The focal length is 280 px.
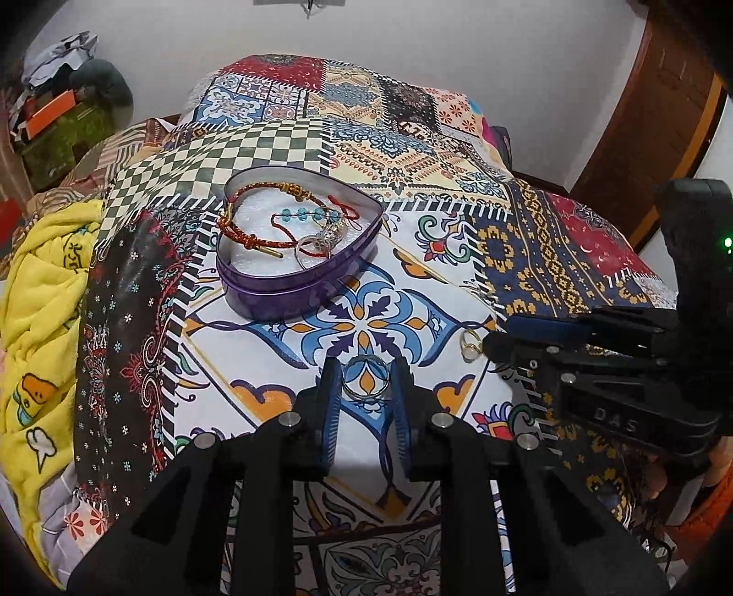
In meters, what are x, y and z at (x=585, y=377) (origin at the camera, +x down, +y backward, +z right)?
(0.035, -0.091, 0.094)

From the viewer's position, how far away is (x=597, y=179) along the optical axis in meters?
1.39

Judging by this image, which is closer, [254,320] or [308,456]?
[308,456]

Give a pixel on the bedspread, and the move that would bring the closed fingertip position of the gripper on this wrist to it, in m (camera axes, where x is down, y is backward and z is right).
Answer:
(412, 257), offset (-0.062, -0.064, 0.032)

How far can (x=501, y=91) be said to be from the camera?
115.1cm

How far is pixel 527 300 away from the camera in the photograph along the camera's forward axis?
195mm

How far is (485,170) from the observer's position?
0.933 feet

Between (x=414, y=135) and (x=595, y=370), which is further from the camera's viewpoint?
(x=414, y=135)

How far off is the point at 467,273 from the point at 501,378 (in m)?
0.09

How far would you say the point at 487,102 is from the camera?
1.22m

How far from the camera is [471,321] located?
169 mm

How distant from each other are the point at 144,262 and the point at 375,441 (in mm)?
184

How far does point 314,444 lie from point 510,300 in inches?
6.94

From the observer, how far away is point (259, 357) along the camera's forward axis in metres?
0.12

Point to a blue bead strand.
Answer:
(300, 213)

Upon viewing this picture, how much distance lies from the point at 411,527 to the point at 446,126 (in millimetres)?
724

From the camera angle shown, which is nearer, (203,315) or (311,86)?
(203,315)

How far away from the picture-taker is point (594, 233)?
24.5 centimetres

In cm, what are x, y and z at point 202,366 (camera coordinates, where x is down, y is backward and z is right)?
(3.4, -11.5, -7.9)
